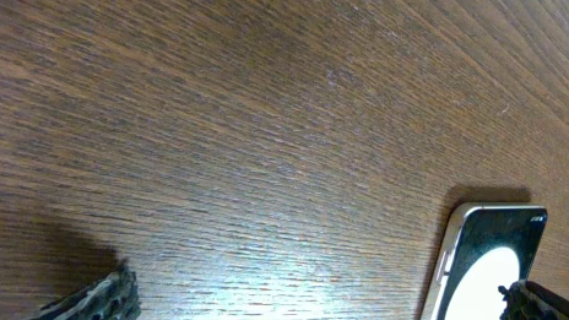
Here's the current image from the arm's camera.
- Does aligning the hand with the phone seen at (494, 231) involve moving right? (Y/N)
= Y
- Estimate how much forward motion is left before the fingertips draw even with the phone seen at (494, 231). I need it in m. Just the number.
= 0.074
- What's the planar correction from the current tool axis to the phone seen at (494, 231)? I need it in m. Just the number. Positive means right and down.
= (0.075, 0.034)
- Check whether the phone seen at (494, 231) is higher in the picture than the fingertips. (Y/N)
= Y
